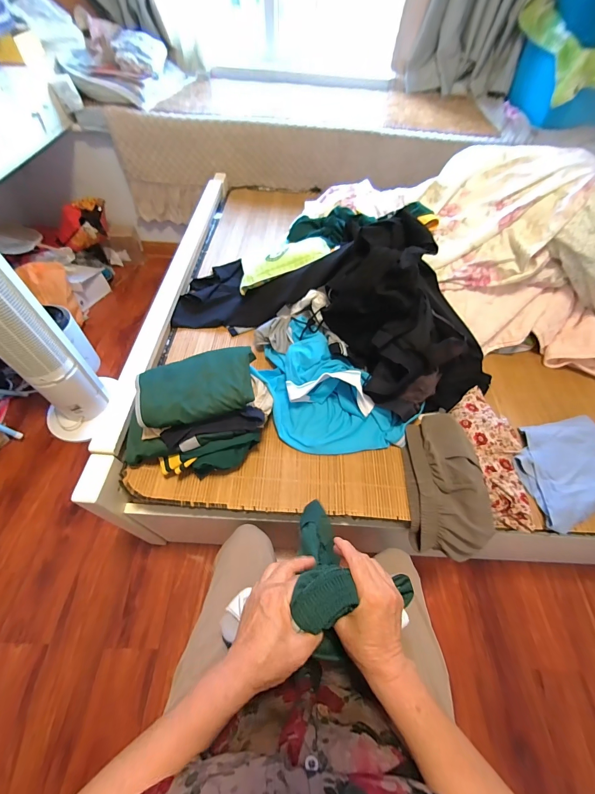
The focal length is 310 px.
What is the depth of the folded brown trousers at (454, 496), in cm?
71.5
